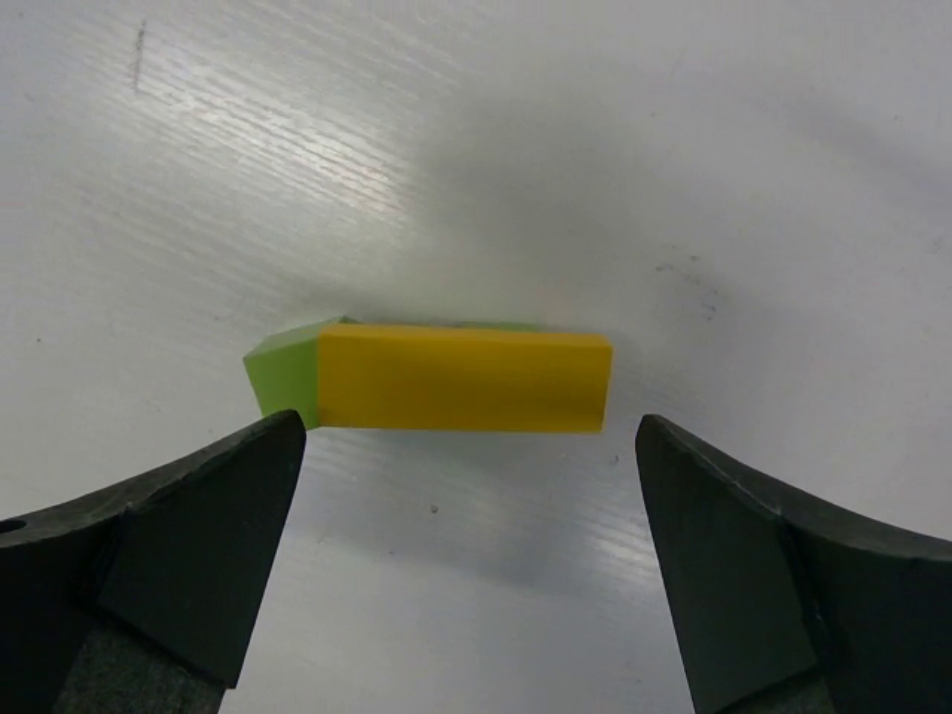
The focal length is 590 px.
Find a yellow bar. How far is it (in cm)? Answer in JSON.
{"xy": [388, 375], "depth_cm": 14.9}
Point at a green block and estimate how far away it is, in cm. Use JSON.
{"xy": [283, 363], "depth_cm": 15.6}
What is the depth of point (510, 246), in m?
0.18
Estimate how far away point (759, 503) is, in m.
0.09
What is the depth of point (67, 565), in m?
0.07
